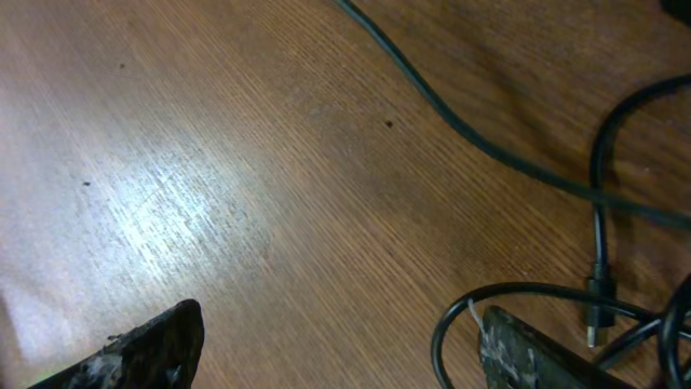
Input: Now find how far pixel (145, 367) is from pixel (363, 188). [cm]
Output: 10.8 cm
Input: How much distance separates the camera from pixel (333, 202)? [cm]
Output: 16.2 cm
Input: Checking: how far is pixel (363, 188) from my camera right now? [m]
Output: 0.158 m
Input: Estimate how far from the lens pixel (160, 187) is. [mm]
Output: 201 mm
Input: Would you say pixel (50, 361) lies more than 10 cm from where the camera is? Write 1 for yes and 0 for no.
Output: 1
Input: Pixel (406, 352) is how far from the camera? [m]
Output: 0.139 m
